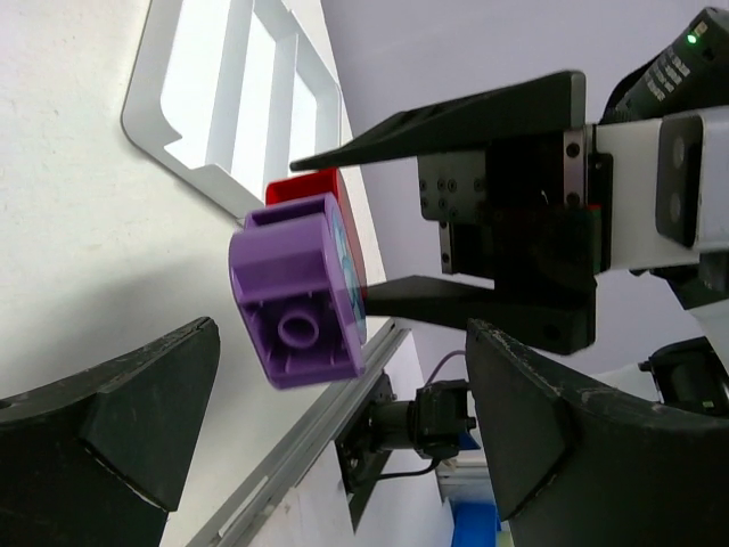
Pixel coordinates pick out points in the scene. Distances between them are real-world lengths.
The segment joining pixel (363, 147) and pixel (373, 57) has a length of 66 centimeters.
Seen from the camera, pixel (565, 427) lies at a depth of 8 centimeters.
In this photo, of pixel (639, 154) and pixel (300, 103), the one closer to the camera is pixel (639, 154).
The scene depth at pixel (373, 57) is 77 centimeters.
Pixel (363, 147) has a depth from the camera of 19 centimeters.
The photo places pixel (23, 99) at a depth of 25 centimeters.
Pixel (345, 435) is at a depth of 53 centimeters.
